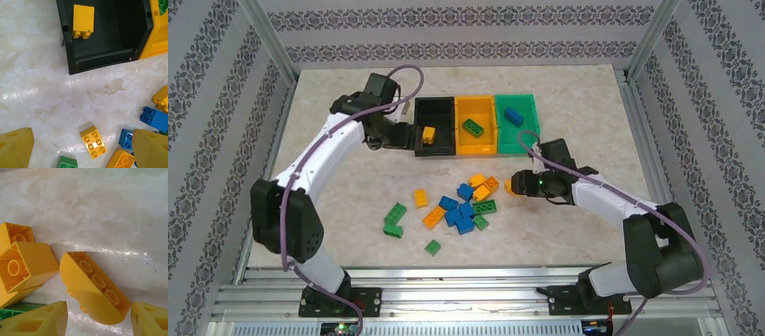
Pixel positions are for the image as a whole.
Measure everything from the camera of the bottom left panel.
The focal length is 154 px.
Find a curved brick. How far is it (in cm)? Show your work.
Pixel: (94, 288)
Edges: (62, 256), (120, 322)
Size in the image = sqrt((120 - 62)**2 + (322 - 256)**2) = 88 px
Real size ~ 6.2 cm
Depth = focal length * real size / size in the image = 154 * 6.2 / 88 = 10.9 cm
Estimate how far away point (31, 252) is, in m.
0.131
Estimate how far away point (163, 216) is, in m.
0.121
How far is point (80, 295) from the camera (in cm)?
11.5
